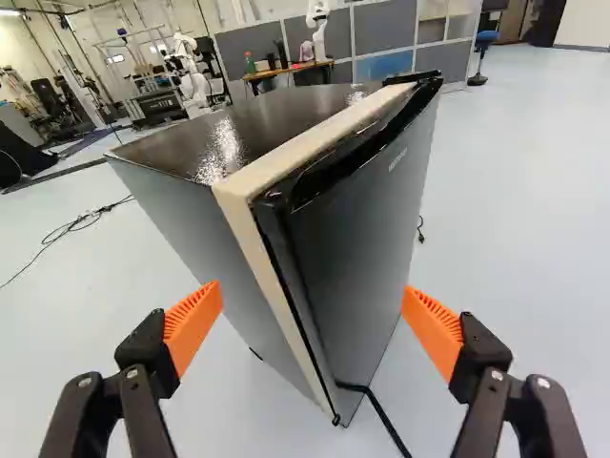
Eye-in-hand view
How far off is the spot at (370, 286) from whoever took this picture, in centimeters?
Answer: It's roughly 42.6 cm from the lens.
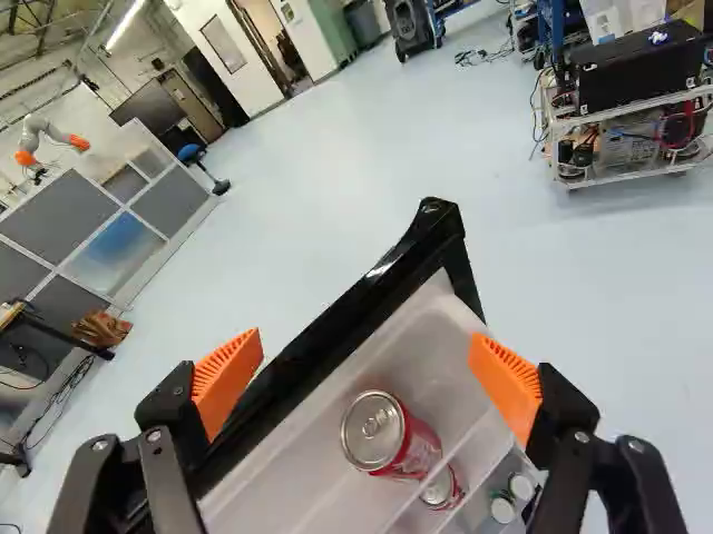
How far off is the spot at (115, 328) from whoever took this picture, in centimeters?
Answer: It's roughly 229.2 cm from the lens.
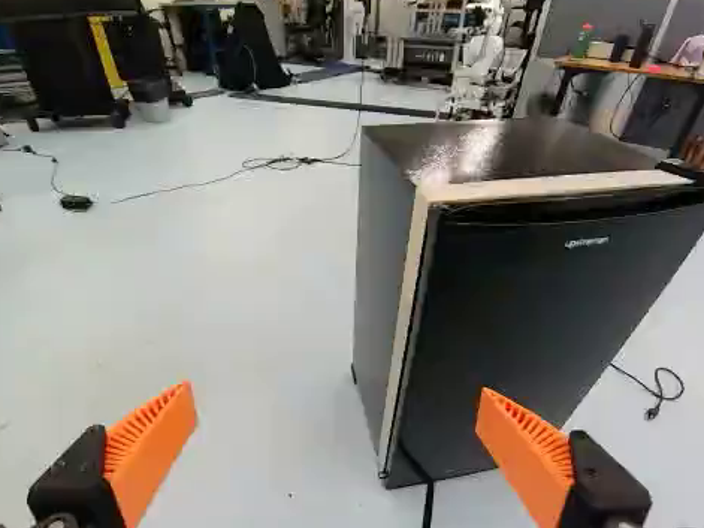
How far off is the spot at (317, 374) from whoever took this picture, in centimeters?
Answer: It's roughly 118.8 cm from the lens.
